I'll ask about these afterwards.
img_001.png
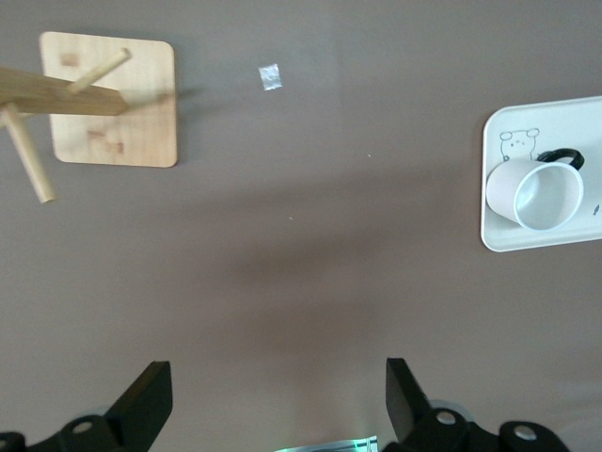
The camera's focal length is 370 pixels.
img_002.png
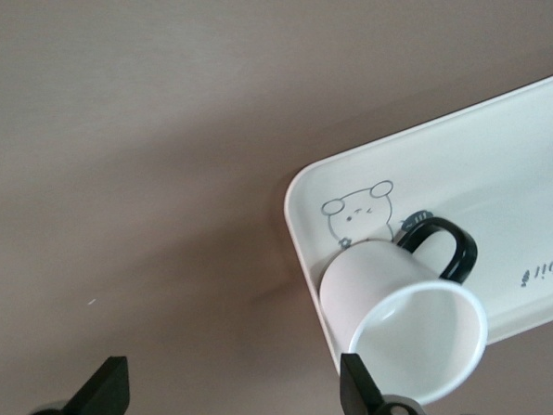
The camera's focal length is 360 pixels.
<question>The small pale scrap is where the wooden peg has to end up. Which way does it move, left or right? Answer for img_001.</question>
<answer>right</answer>
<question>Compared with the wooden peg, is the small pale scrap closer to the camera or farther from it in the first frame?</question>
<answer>farther</answer>
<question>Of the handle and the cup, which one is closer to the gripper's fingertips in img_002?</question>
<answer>the handle</answer>
